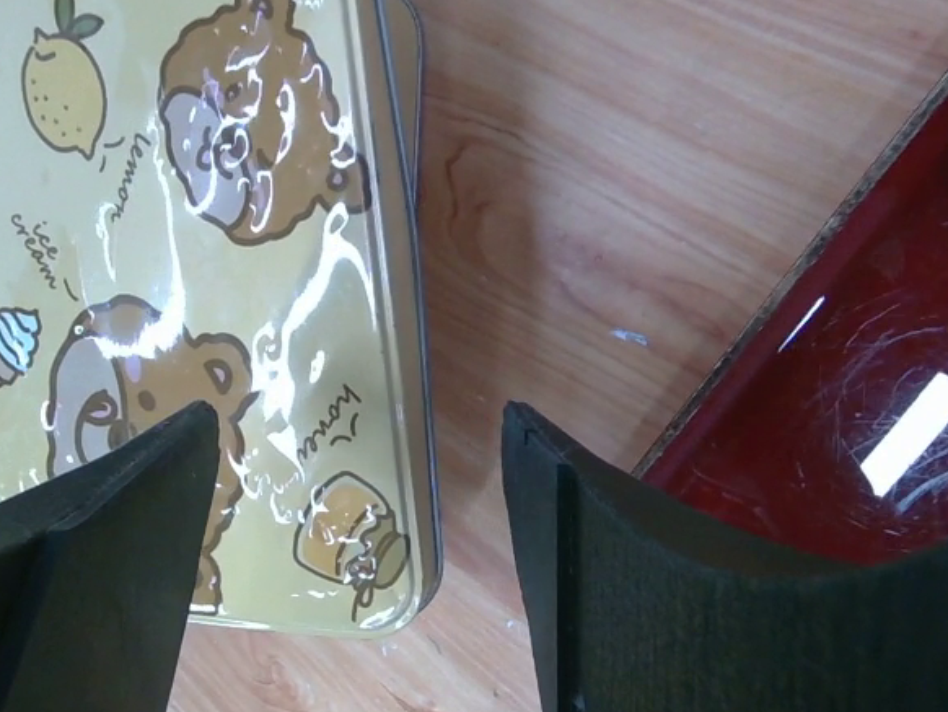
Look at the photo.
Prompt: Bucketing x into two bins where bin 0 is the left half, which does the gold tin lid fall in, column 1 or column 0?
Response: column 0

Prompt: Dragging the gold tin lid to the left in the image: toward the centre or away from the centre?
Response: away from the centre

